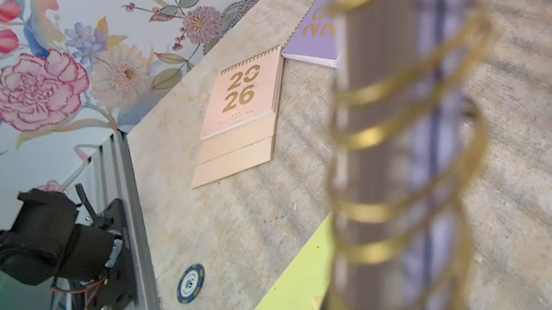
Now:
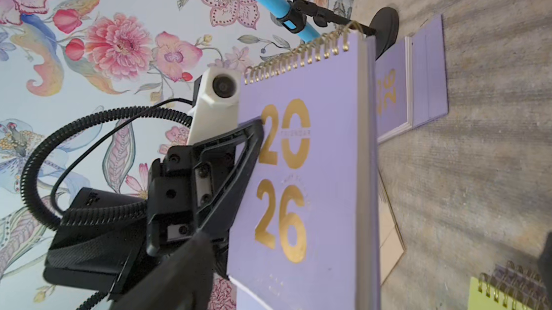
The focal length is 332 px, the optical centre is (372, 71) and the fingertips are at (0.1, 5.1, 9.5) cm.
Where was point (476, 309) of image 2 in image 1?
[321, 237]
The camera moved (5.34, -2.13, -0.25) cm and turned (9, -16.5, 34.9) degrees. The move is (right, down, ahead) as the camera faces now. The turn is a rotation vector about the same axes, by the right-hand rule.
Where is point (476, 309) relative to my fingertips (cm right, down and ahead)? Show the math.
Same point in image 1: (321, 237)
Lens distortion: small, but non-square pixels can throw off triangulation
Depth by eye ≈ 28.5 cm
Right of the camera ≈ 9.0 cm
Down from the camera ≈ 19.2 cm
Offset = (right, down, depth) − fingertips = (9.0, 19.2, 28.5) − (0.1, 5.1, 9.5) = (8.9, 14.1, 19.0) cm
Between the fingers? no
